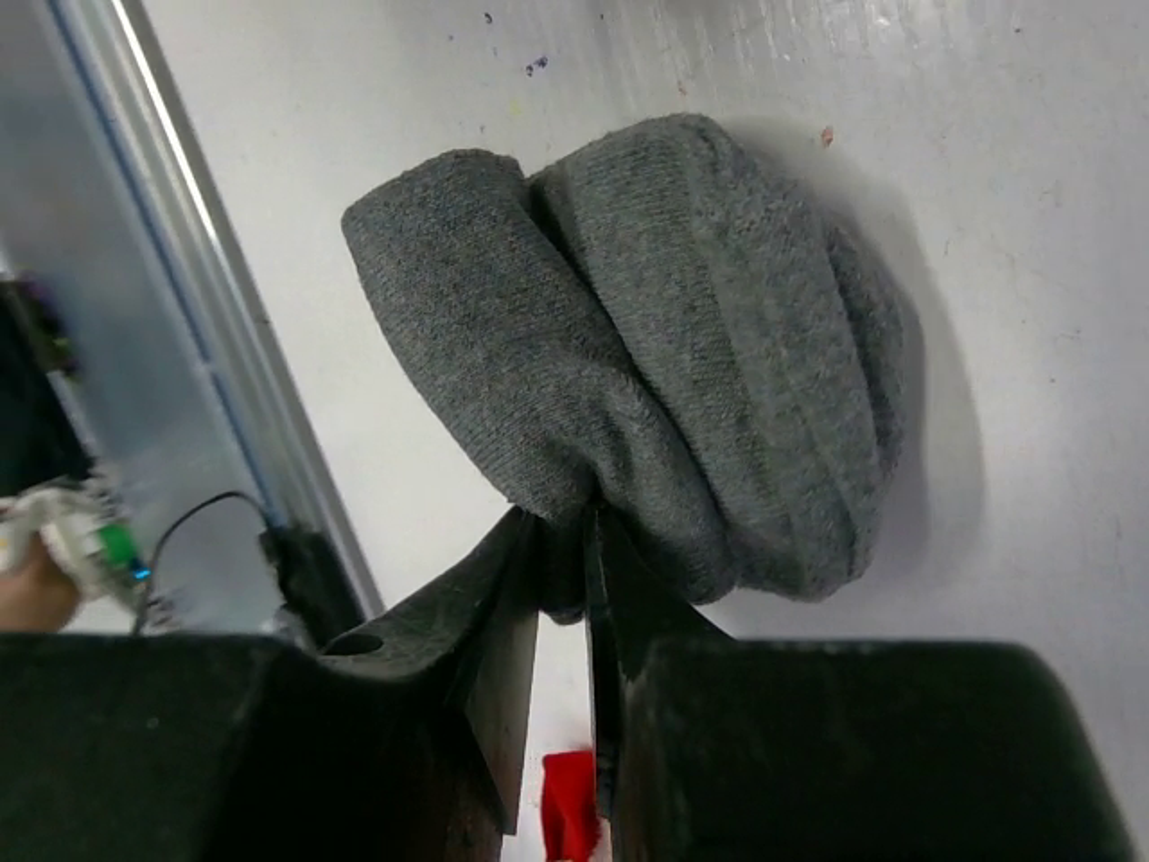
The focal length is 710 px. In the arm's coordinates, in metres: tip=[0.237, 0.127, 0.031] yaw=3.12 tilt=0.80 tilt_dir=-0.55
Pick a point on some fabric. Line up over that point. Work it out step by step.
Fabric: pixel (640, 327)
Spot straight below the gripper: (631, 472)
Gap right in the picture ≈ 0.016 m
Gap up in the picture ≈ 0.044 m
Picture right, in the arm's axes = (cos(yaw), sin(yaw)) = (cos(3.12), sin(3.12)) = (-1.000, 0.022)
Picture up, in the arm's axes = (-sin(yaw), cos(yaw)) = (-0.022, -1.000)
Move = gap right × picture right + gap up × picture up = 0.016 × (-1.000, 0.022) + 0.044 × (-0.022, -1.000) = (-0.017, -0.044) m
Goal = tip + move = (0.237, 0.127) + (-0.017, -0.044) = (0.220, 0.083) m
Length of the move = √((-0.017)² + (-0.044)²) = 0.047 m
Lined up already (within 0.02 m)? 0.047 ≥ 0.02, so no
